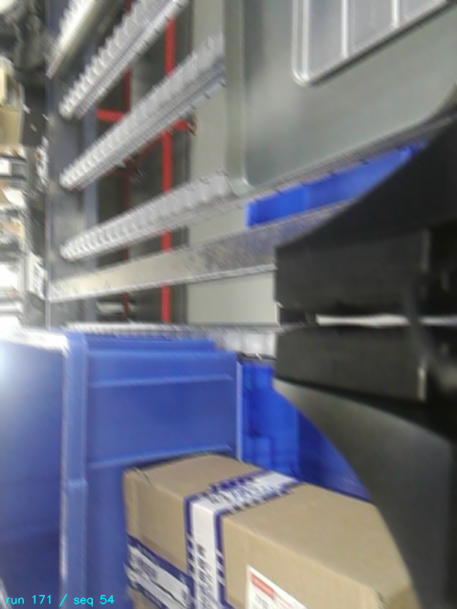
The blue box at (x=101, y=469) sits four hundred seventeen millimetres from the camera.
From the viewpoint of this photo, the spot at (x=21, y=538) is eight hundred twenty-five millimetres away.
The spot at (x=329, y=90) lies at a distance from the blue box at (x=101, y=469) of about three hundred thirty-six millimetres.
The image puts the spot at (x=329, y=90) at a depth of four hundred nine millimetres.
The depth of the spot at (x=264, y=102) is four hundred seventy-seven millimetres.
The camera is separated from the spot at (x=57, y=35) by one thousand sixty-one millimetres.
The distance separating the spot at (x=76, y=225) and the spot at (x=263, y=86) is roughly six hundred ninety-two millimetres.
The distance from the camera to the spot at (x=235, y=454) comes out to four hundred ninety-seven millimetres.
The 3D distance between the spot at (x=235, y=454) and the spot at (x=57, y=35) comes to nine hundred thirty-five millimetres.
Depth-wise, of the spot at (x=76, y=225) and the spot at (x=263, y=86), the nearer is the spot at (x=263, y=86).
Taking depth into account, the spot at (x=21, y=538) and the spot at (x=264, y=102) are seven hundred forty-one millimetres apart.
